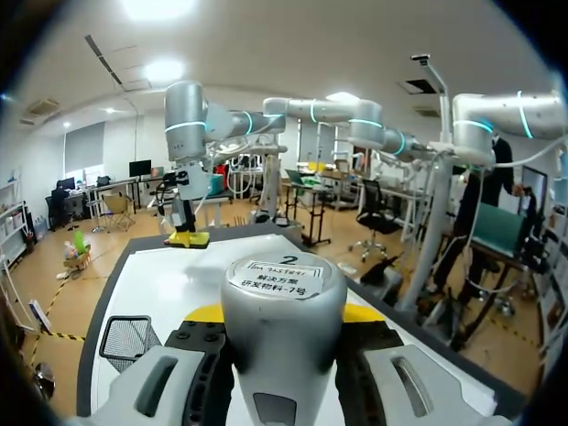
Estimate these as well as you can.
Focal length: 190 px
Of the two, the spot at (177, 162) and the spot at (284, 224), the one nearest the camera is the spot at (177, 162).
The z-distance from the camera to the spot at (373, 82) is 2.6 m.
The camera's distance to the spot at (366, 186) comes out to 2.2 m.
